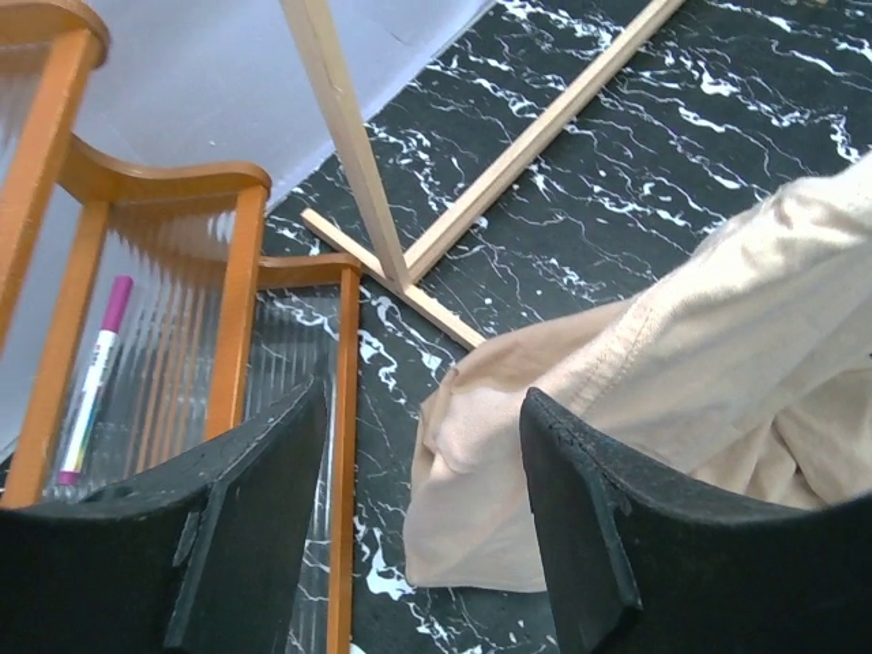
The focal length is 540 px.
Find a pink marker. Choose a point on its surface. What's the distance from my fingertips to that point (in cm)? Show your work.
Where the fingertips would meet: at (419, 398), depth ≈ 14.9 cm
Pink marker: at (106, 339), depth ≈ 35.3 cm
Forward = object depth − fingertip depth = 35.3 − 14.9 = 20.4 cm
Right of the fingertips ≈ -21.1 cm
Down from the fingertips ≈ -1.3 cm
Total distance = √(forward² + right² + down²) = √(20.4² + (-21.1)² + (-1.3)²) = 29.4 cm
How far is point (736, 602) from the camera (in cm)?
5.1
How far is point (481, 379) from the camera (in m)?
0.46
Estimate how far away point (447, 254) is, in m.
0.54
